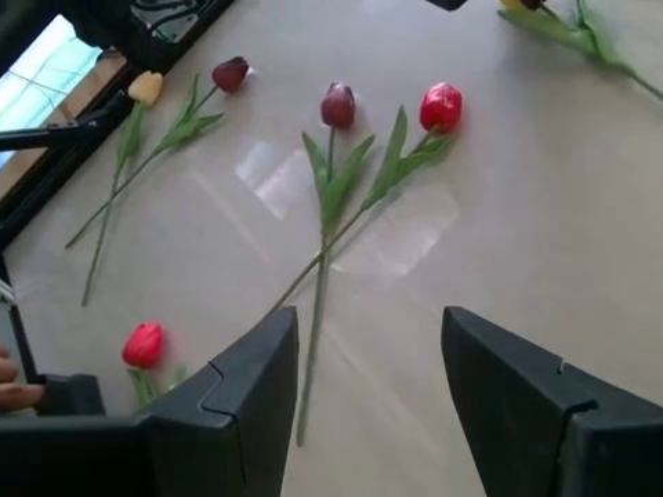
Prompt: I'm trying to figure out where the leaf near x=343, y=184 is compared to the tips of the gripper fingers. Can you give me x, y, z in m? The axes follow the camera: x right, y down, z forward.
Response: (-0.005, -0.079, 0.311)

